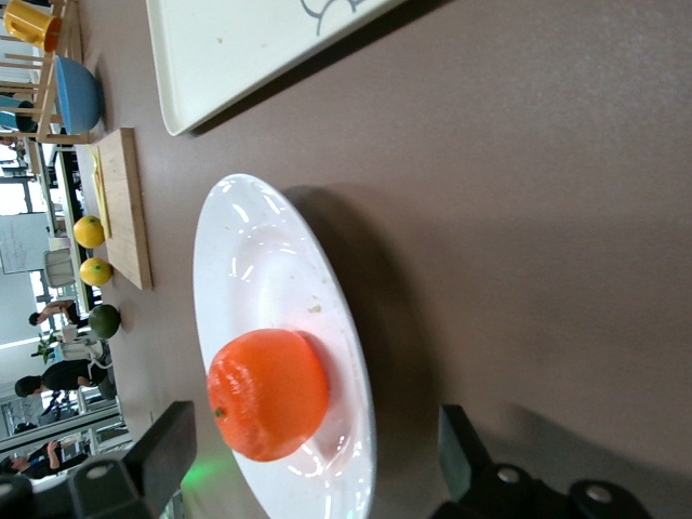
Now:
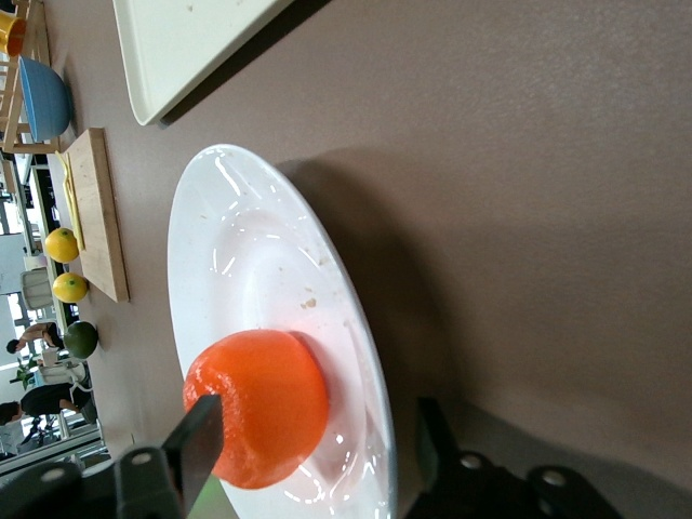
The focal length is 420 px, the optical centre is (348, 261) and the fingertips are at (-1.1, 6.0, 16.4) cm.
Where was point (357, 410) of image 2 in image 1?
[350, 401]
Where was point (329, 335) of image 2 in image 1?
[330, 337]
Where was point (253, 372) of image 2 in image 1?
[266, 365]
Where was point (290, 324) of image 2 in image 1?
[298, 325]
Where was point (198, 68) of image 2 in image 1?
[227, 97]
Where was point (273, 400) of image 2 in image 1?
[282, 389]
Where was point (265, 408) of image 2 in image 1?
[275, 395]
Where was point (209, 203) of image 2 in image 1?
[232, 218]
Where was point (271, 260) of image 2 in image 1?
[285, 269]
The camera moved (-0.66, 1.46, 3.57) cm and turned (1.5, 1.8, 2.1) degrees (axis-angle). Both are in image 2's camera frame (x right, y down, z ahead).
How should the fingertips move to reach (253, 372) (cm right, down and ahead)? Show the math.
Same point in image 1: (266, 365)
Lens distortion: small
Corrected for the turn = (266, 365) rotated by (-1.5, -1.8, -2.1) degrees = (256, 381)
Parallax in y = 381 - 372 = 9 px, too small to triangulate
Depth by eye: about 19.3 cm
Right of the camera = (x - centre x) * depth / focal length = (253 - 348) * 19.3 / 420 = -4.4 cm
Down from the camera = (y - centre y) * depth / focal length = (372 - 261) * 19.3 / 420 = 5.1 cm
From the fingertips = (right, down, depth) - fingertips = (-4.4, 5.1, 19.3) - (-1.1, 6.0, 16.4) = (-3.3, -0.9, 2.9) cm
Would the fingertips close on that exact spot? no
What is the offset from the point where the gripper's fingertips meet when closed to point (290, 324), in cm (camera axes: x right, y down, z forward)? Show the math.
Same point in image 1: (298, 325)
Lens distortion: small
Corrected for the turn = (298, 325) rotated by (-1.5, -1.8, -2.1) degrees = (287, 339)
Parallax in y = 339 - 324 = 15 px
Pixels from centre = 339 - 261 = 78 px
Depth = (focal length * move down - pixels from centre * move ahead) / parallax = (420 * 1.46 - 78 * 3.57) / 15 = (613.2 - 278.46) / 15 = 334.74 / 15 = 22.3 cm
Right of the camera = (x - centre x) * depth / focal length = (290 - 348) * 22.3 / 420 = -3.1 cm
Down from the camera = (y - centre y) * depth / focal length = (324 - 261) * 22.3 / 420 = 3.3 cm
From the fingertips = (right, down, depth) - fingertips = (-3.1, 3.3, 22.3) - (-1.1, 6.0, 16.4) = (-2.0, -2.7, 5.9) cm
Would the fingertips close on that exact spot? no
